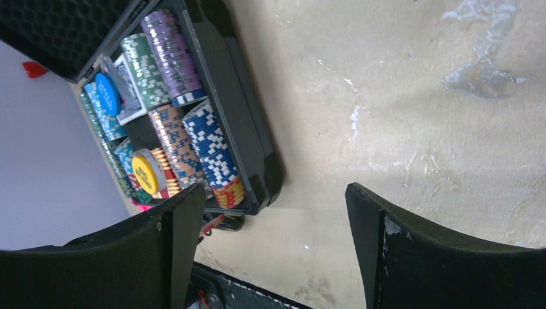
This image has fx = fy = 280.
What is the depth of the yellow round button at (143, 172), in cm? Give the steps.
True size ≈ 4.8 cm
Edge pixels: (135, 156), (154, 192)
Apparent size = sqrt((154 - 135)^2 + (192 - 156)^2) = 41 px
Depth = focal length * true size / apparent size = 280 * 4.8 / 41 = 32.8 cm
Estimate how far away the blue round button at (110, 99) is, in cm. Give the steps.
True size ≈ 4.8 cm
Edge pixels: (102, 72), (115, 115)
Apparent size = sqrt((115 - 102)^2 + (115 - 72)^2) = 45 px
Depth = focal length * true size / apparent size = 280 * 4.8 / 45 = 29.9 cm
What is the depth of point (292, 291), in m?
0.366
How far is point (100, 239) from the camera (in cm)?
7.4
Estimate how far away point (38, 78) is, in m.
0.631
